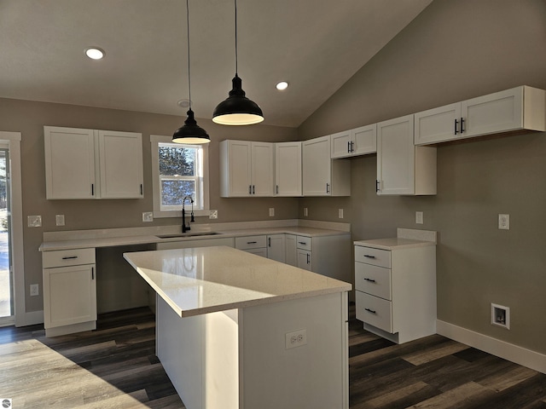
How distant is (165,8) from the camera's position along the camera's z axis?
3111 mm

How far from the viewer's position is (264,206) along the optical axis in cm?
543

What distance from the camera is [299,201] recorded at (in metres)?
5.71

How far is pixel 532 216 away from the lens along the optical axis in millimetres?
2789

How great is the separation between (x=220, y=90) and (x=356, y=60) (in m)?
1.62

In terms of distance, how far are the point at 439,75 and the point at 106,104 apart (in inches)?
141

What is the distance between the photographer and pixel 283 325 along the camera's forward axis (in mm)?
1809

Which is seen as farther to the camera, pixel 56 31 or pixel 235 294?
pixel 56 31

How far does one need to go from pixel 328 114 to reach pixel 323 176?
95 centimetres

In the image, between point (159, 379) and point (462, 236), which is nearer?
point (159, 379)

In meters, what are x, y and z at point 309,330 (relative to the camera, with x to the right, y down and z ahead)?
(0.18, 0.64, 1.87)

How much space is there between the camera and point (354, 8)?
3482mm

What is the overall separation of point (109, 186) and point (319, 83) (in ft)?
9.12

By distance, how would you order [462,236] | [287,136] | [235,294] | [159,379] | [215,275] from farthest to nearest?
1. [287,136]
2. [462,236]
3. [159,379]
4. [215,275]
5. [235,294]

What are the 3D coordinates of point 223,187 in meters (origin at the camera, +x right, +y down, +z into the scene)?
(-0.67, -0.22, 4.98)

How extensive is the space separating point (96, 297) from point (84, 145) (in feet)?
5.74

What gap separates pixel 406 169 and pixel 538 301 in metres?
1.46

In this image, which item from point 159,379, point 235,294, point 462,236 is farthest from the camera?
point 462,236

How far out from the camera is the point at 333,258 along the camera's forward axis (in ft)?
15.0

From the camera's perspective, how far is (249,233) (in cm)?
460

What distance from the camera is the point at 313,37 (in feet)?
12.5

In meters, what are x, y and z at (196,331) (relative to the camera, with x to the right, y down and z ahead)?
(-0.45, 0.75, 2.18)
